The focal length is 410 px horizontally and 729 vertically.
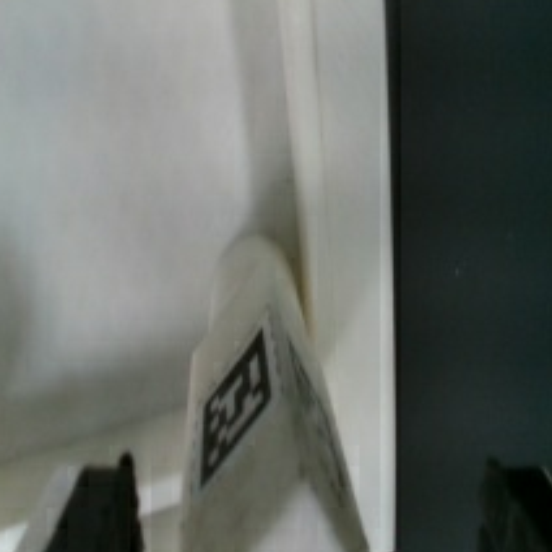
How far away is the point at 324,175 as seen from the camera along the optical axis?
127 millimetres

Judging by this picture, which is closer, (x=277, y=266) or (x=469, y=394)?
(x=277, y=266)

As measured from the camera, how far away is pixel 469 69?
0.15m

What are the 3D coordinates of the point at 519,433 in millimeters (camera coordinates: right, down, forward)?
(116, 42, 195)

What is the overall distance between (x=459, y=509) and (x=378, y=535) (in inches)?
2.50

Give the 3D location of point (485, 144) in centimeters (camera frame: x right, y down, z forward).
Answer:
(8.3, -2.9, 16.2)

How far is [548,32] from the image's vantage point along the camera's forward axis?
15.7 centimetres

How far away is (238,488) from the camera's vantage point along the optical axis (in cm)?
8.0

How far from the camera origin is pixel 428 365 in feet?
0.59

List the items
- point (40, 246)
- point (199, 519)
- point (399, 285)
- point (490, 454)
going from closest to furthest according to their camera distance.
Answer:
point (199, 519), point (40, 246), point (399, 285), point (490, 454)

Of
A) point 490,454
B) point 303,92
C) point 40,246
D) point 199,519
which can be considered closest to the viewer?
point 199,519

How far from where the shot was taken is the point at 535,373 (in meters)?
0.19

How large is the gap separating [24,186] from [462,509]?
0.20m

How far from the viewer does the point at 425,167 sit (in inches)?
6.33

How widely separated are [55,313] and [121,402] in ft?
0.10

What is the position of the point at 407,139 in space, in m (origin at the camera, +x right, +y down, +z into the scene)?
(0.050, -0.029, 0.157)

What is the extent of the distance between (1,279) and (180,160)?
67 millimetres

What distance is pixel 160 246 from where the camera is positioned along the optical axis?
0.15 m

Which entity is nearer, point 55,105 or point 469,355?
point 55,105

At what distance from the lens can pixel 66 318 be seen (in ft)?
0.50

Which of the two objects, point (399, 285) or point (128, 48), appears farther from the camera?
point (399, 285)

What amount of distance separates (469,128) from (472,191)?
1.5cm
